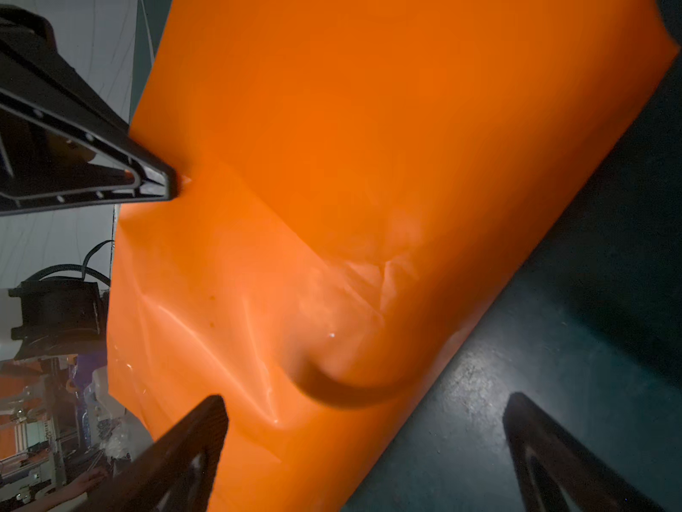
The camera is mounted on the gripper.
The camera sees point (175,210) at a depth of 15 centimetres.
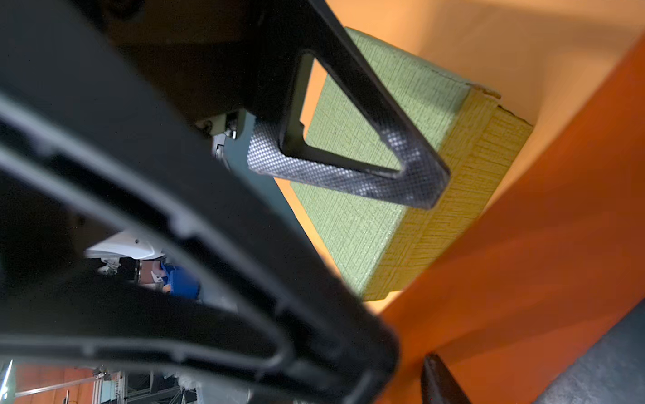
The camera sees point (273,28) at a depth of 11 centimetres.
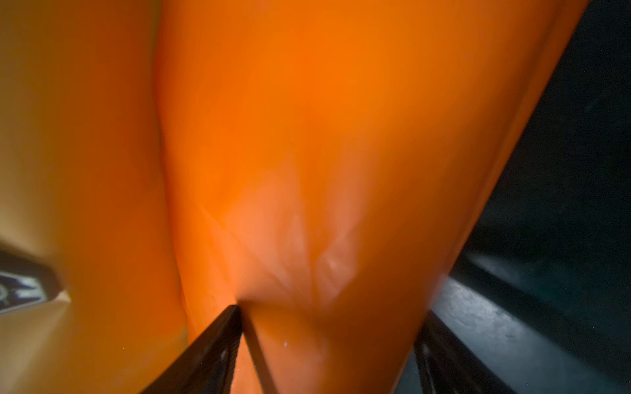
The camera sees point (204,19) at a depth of 7 centimetres.
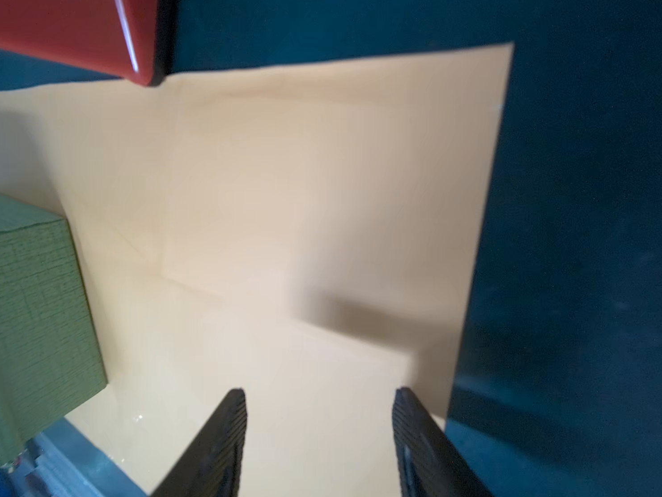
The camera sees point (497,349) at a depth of 9 centimetres.
